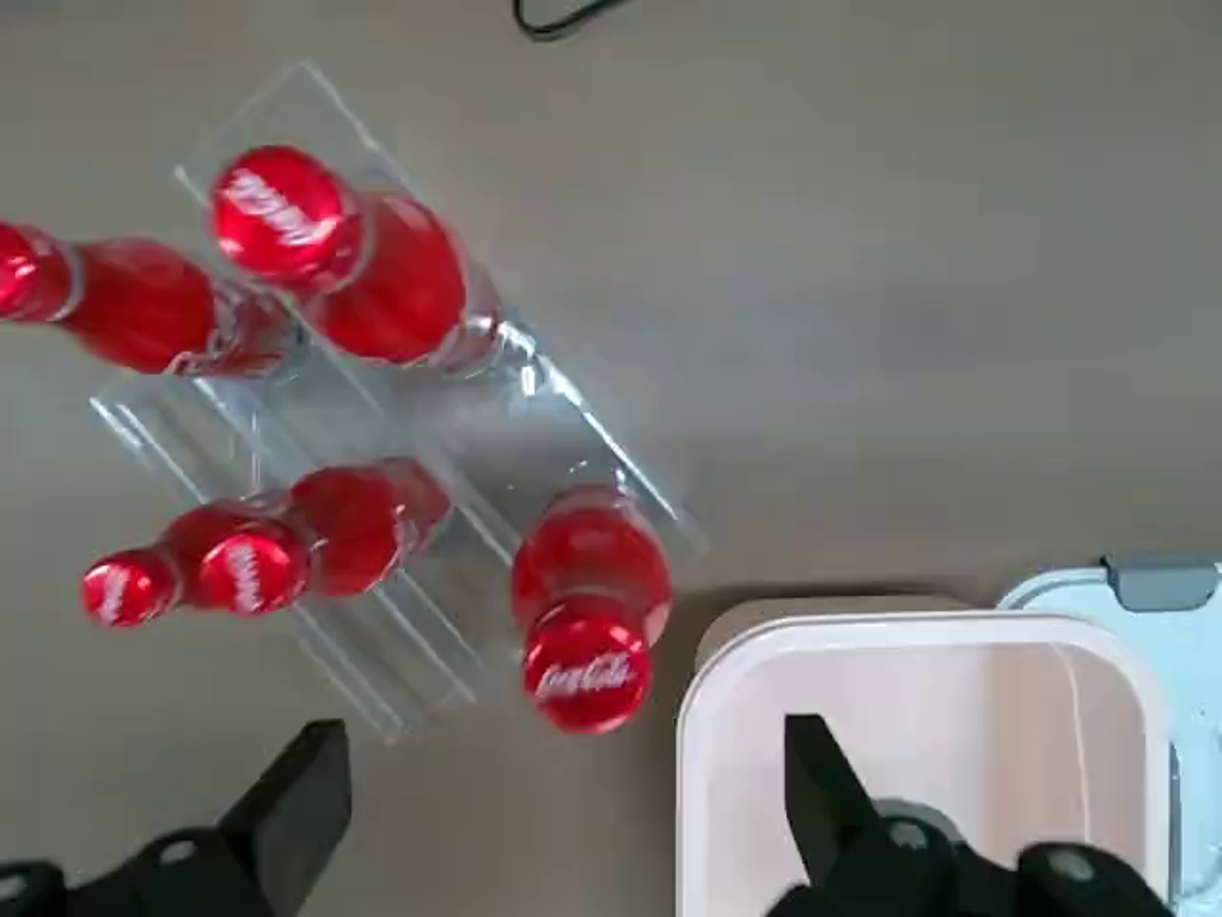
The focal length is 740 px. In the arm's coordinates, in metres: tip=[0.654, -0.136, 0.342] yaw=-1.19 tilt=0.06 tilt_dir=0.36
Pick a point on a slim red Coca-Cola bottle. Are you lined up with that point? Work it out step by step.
Slim red Coca-Cola bottle: pixel (128, 587)
Where the gripper would land: (573, 714)
Offset right in the image ≈ -0.176 m
Offset up in the image ≈ 0.002 m
Image right, in the arm's axes = (cos(yaw), sin(yaw)) = (cos(-1.19), sin(-1.19)) = (0.372, -0.928)
Image up, in the arm's axes = (-sin(yaw), cos(yaw)) = (0.928, 0.372)
Move = offset right * image right + offset up * image up = -0.176 * (0.372, -0.928) + 0.002 * (0.928, 0.372) = (-0.064, 0.164) m
Goal = tip + move = (0.654, -0.136) + (-0.064, 0.164) = (0.590, 0.028) m
Distance to move = sqrt((-0.064)^2 + 0.164^2) = 0.176 m
Lined up (within 0.02 m)? 0.176 >= 0.02, so no
